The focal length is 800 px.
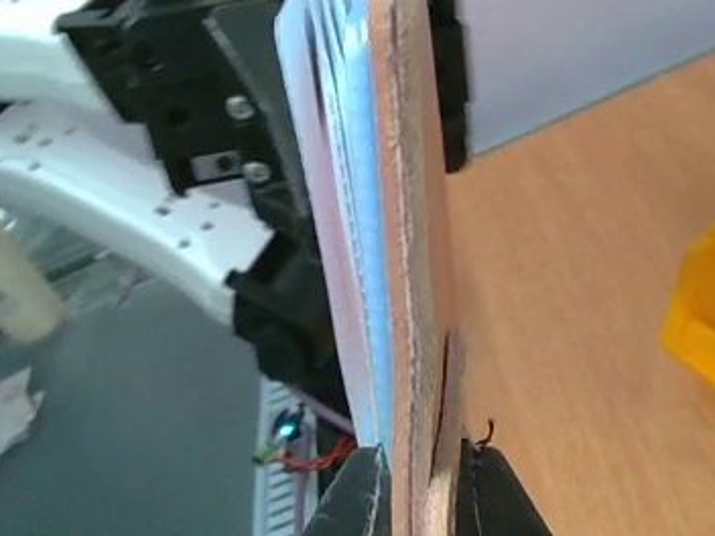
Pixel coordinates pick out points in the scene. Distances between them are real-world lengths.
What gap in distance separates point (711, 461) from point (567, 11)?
1.522 ft

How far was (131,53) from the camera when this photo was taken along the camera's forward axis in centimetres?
23.2

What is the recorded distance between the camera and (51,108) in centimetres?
53.4

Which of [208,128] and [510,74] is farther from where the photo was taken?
[510,74]

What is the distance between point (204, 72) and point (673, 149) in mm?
494

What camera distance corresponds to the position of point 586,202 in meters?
0.628

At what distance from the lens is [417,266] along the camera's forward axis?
0.286 feet

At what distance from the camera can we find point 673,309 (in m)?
0.460

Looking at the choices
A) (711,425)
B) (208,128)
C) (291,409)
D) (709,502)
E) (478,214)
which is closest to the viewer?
(208,128)

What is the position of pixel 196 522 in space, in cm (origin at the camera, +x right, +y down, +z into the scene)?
(-11.3, 17.9, 58.8)

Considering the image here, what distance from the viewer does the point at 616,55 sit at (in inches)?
30.30

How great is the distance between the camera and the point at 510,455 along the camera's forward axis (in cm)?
50.4

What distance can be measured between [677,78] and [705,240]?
0.294 meters

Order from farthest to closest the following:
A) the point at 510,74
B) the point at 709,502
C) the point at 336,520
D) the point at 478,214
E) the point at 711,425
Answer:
the point at 510,74 → the point at 478,214 → the point at 711,425 → the point at 709,502 → the point at 336,520

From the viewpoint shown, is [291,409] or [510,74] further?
[510,74]

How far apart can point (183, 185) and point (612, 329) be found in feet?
1.186

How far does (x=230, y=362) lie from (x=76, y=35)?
0.383 metres

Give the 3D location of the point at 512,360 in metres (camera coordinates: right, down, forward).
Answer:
(0.108, 0.064, 0.555)

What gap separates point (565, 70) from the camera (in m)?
0.778

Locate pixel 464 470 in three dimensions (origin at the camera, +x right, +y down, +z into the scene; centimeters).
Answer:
(1.1, 2.1, 8.4)

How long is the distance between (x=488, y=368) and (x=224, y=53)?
1.279 ft

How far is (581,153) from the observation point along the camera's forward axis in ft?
2.202

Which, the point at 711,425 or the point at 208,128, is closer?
the point at 208,128
